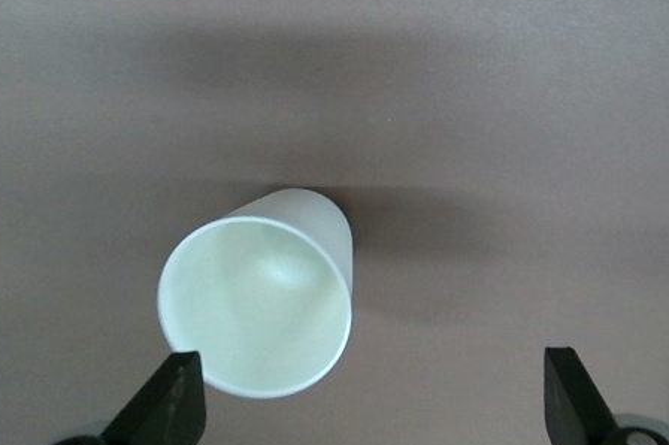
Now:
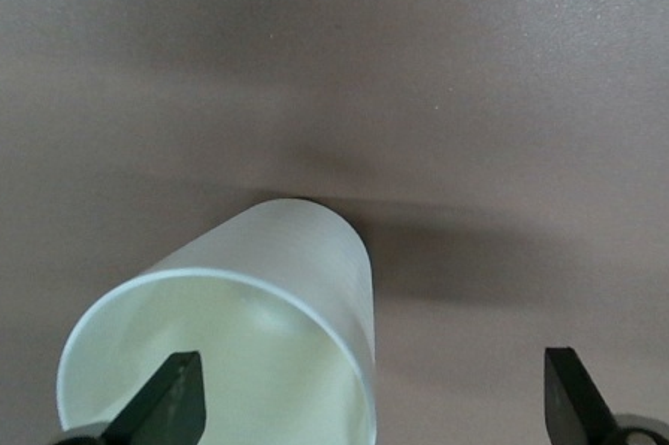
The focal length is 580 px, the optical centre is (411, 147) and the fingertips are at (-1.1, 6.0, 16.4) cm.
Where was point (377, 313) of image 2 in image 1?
[359, 267]
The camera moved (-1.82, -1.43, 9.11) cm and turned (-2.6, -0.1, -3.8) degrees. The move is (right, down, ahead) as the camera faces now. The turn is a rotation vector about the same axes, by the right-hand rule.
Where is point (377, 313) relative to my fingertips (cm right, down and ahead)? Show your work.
Same point in image 1: (359, 267)
Lens distortion: small
Without the rotation = (359, 267) rotated by (2.6, 0.1, 3.8) degrees = (354, 236)
Disparity in y = 236 - 313 = -77 px
Pixels from centre = 236 - 147 = 89 px
Depth = (focal length · move down - pixels from centre · move ahead) / disparity = (580 · (-1.43) - 89 · 9.11) / (-77) = (-829.4 - 810.79) / (-77) = -1640.19 / (-77) = 21.3 cm
Right of the camera = (x - centre x) · depth / focal length = (377 - 411) · 21.3 / 580 = -1.2 cm
Down from the camera = (y - centre y) · depth / focal length = (313 - 147) · 21.3 / 580 = 6.1 cm
From the fingertips = (right, down, depth) - fingertips = (-1.2, 6.1, 21.3) - (-1.1, 6.0, 16.4) = (-0.1, 0.1, 4.9) cm
Between the fingers? no
